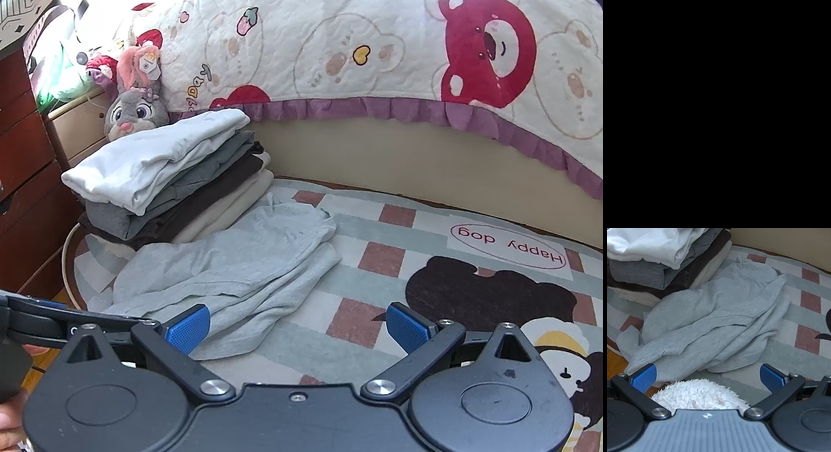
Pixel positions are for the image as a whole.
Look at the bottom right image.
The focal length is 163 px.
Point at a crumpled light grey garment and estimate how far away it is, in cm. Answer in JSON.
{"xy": [715, 323], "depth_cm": 32.0}
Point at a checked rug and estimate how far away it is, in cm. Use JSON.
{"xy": [807, 297], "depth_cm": 40.0}
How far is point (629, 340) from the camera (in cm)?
35.8
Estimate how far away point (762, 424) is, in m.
0.056
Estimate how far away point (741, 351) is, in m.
0.318
